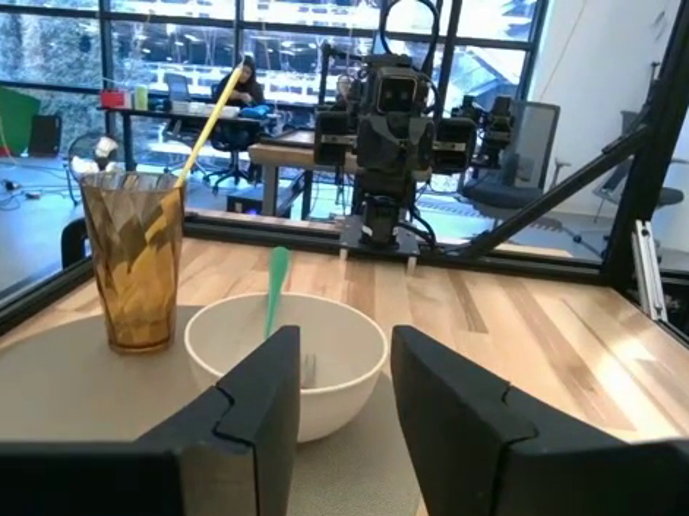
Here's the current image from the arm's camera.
1. Need to know how long the amber cup is before moving on. Round it.
17 cm
2. Please report the distance between the lens and the green handle. Round it.
44 cm
3. Give your best guess for how wide the amber cup is. Round it.
7 cm
